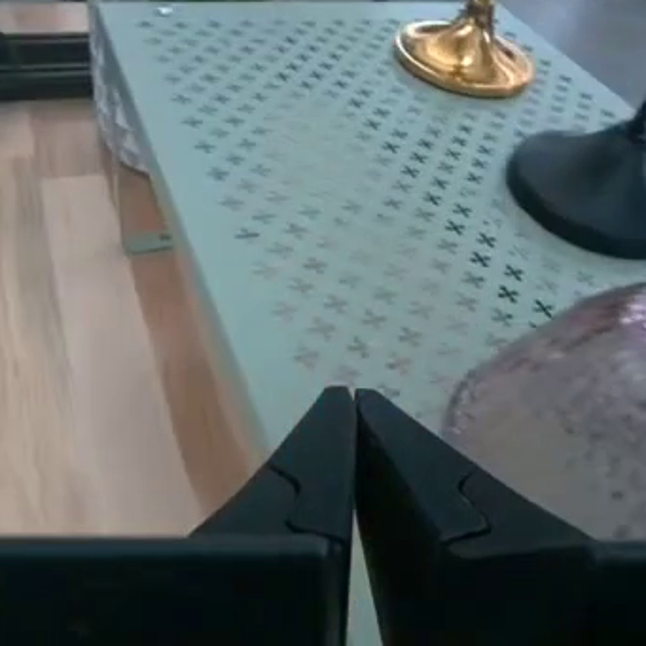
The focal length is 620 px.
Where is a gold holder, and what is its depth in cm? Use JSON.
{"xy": [455, 55], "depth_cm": 27.7}
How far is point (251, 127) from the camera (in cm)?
22.9
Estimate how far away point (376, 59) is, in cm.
28.5
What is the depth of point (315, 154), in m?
0.223
